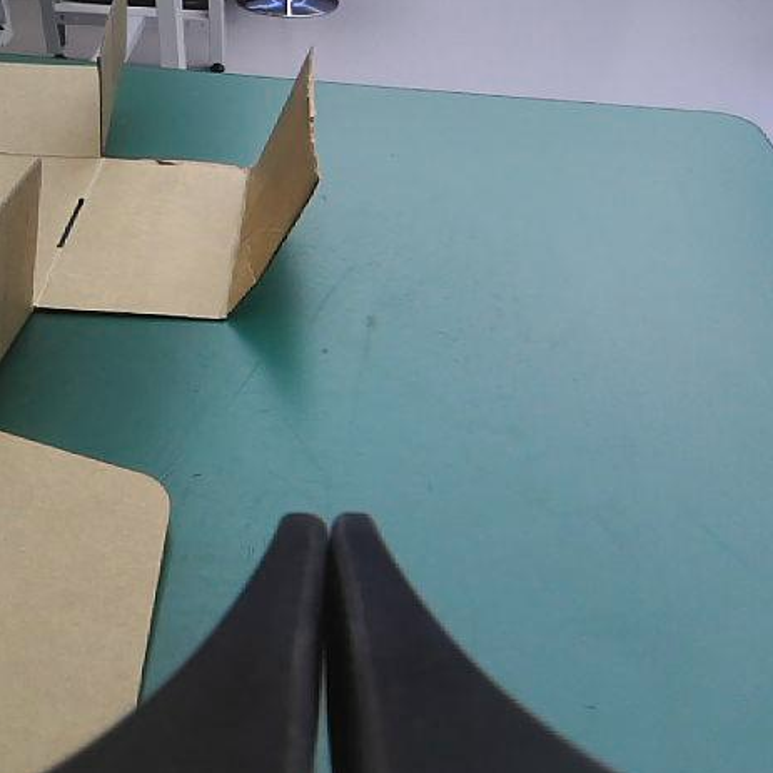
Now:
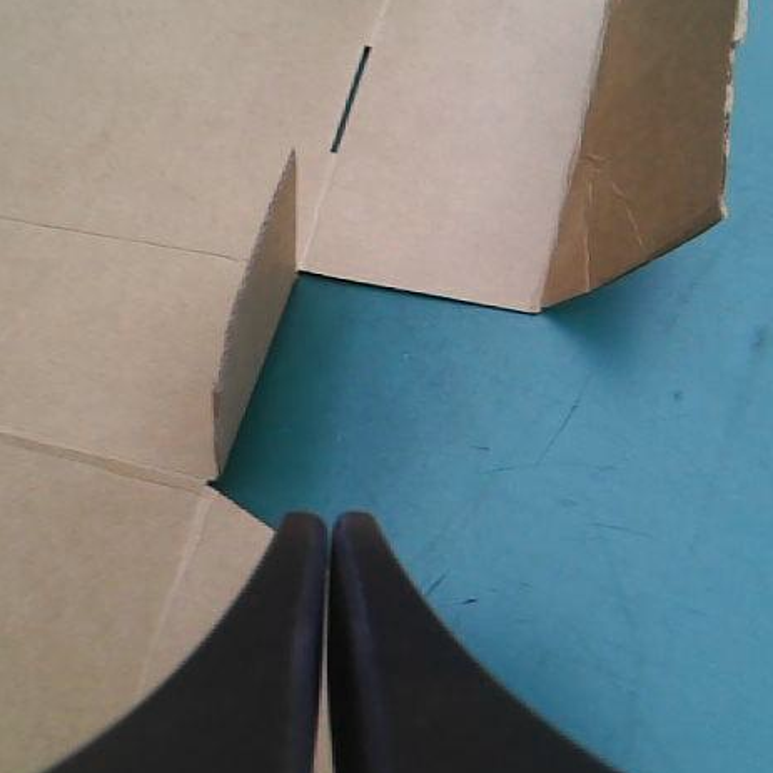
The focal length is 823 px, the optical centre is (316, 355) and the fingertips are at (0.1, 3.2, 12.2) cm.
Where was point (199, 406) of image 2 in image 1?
out of view
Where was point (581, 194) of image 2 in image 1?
[243, 253]
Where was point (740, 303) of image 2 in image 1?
[354, 306]
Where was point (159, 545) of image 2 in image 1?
out of view
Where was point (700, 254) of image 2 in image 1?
[324, 287]
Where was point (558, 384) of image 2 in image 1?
[245, 353]
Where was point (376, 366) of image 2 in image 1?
[104, 356]
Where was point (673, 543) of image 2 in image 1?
[339, 421]
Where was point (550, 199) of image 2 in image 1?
[224, 266]
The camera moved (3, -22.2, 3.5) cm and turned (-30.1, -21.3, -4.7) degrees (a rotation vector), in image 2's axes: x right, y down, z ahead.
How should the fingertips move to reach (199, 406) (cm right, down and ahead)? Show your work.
Match in image 1: out of view, so can't triangulate
Estimated depth ≈ 34.2 cm
Right of the camera = (x − centre x) × depth / focal length = (199 − 316) × 34.2 / 823 = -4.9 cm
Down from the camera = (y − centre y) × depth / focal length = (406 − 355) × 34.2 / 823 = 2.1 cm
From the fingertips = (right, down, depth) − fingertips = (-4.9, 2.1, 34.2) − (0.1, 3.2, 12.2) = (-5.0, -1.1, 22.0) cm
Would the fingertips close on that exact spot? no
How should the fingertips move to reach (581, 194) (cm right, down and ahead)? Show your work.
Match in image 1: (243, 253)
Lens distortion: small
Without the rotation = (243, 253) rotated by (30.1, 21.3, 4.7) degrees = (619, -286)
Shift in y = -286 − 194 = -480 px
Pixels from centre = -286 − 355 = -641 px
Depth = (focal length × move down − pixels from centre × move ahead) / shift = (823 × (-22.2) − (-641) × 3.5) / (-480) = (-18270.6 − (-2243.5)) / (-480) = -16027.1 / (-480) = 33.4 cm
Right of the camera = (x − centre x) × depth / focal length = (581 − 316) × 33.4 / 823 = 10.8 cm
Down from the camera = (y − centre y) × depth / focal length = (194 − 355) × 33.4 / 823 = -6.5 cm
From the fingertips = (right, down, depth) − fingertips = (10.8, -6.5, 33.4) − (0.1, 3.2, 12.2) = (10.7, -9.7, 21.2) cm
Would the fingertips close on that exact spot? no
